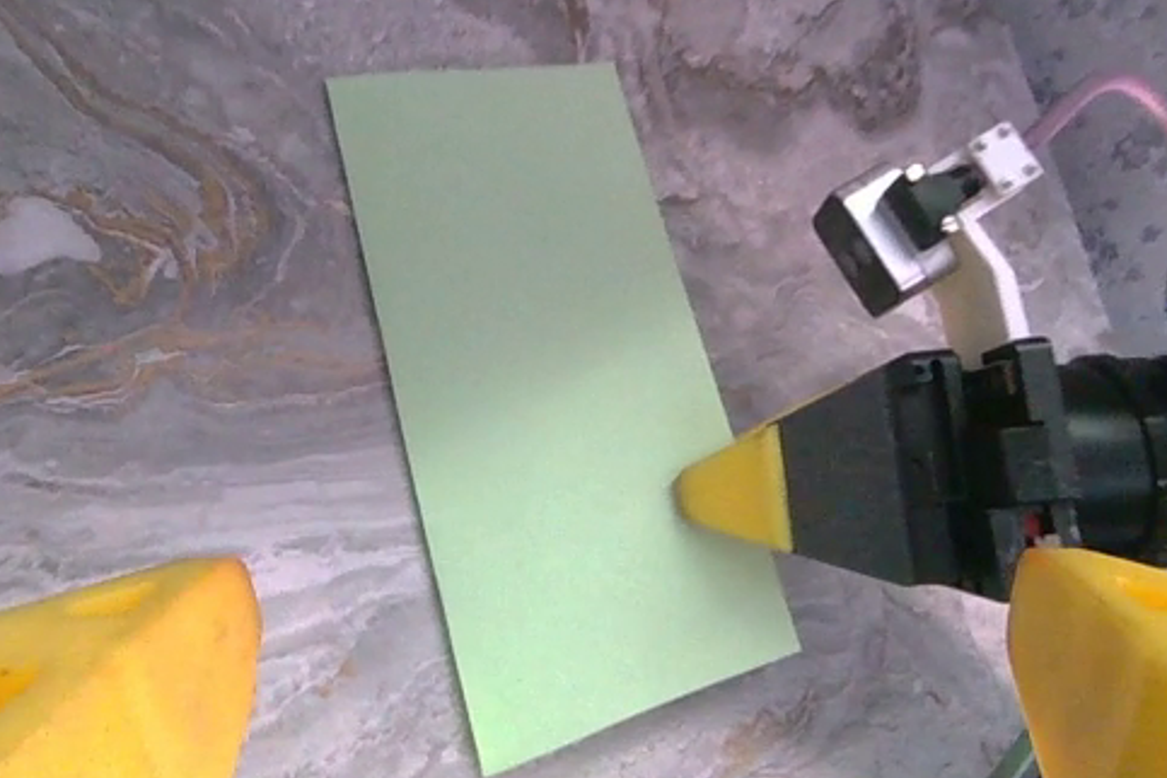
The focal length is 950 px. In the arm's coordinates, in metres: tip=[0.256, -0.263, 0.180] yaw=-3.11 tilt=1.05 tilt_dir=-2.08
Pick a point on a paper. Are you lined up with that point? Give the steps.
Paper: pixel (532, 370)
Spot straight below the gripper: (134, 622)
Error right in the picture: about 0.104 m
Error up in the picture: about 0.076 m
Picture right, in the arm's axes = (cos(yaw), sin(yaw)) = (cos(-3.11), sin(-3.11)) = (-1.000, -0.032)
Picture up, in the arm's axes = (-sin(yaw), cos(yaw)) = (0.032, -1.000)
Move = error right * picture right + error up * picture up = 0.104 * (-1.000, -0.032) + 0.076 * (0.032, -1.000) = (-0.102, -0.079) m
Target = tip + move = (0.256, -0.263) + (-0.102, -0.079) = (0.154, -0.342) m
Distance to move = sqrt((-0.102)^2 + (-0.079)^2) = 0.129 m
Lined up (within 0.02 m)? 0.129 >= 0.02, so no
